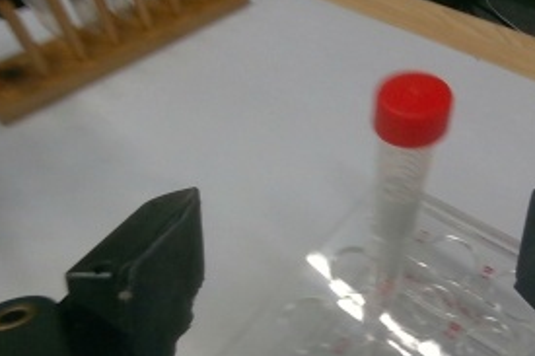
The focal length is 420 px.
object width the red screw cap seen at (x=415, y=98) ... 19 mm
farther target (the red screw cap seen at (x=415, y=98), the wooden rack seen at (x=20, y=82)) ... The wooden rack
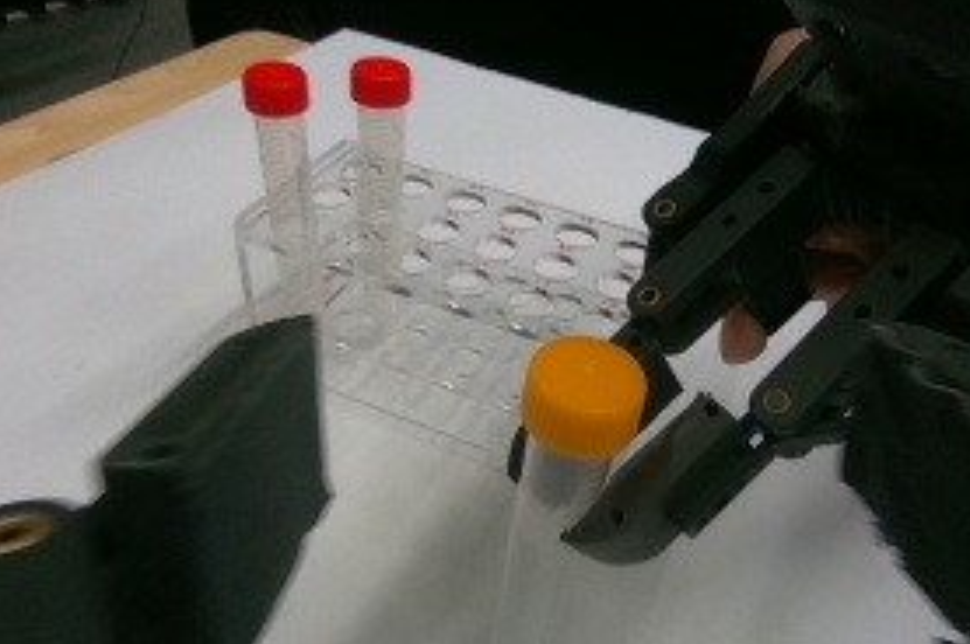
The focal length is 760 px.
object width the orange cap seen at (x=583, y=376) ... 20 mm
